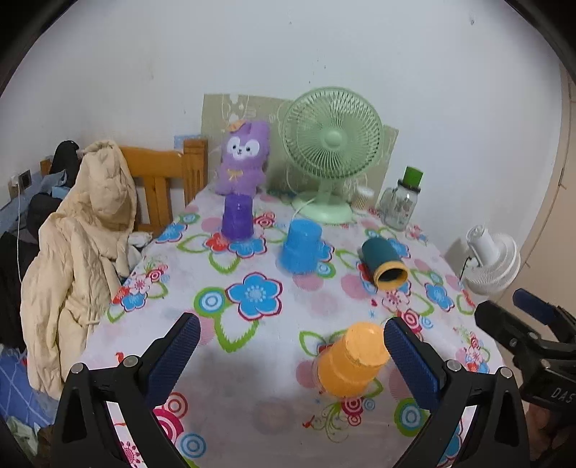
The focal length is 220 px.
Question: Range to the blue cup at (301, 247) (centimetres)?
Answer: Roughly 34.5 centimetres from the viewpoint.

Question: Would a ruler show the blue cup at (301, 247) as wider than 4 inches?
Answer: no

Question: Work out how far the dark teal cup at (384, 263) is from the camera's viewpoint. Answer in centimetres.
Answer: It's roughly 36.3 centimetres from the lens.

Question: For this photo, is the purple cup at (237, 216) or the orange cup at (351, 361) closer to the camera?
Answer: The orange cup.

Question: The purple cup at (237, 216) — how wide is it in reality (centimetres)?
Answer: My estimate is 5.8 centimetres.

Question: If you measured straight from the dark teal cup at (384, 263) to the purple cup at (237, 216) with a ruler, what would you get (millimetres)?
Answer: It's about 277 millimetres.

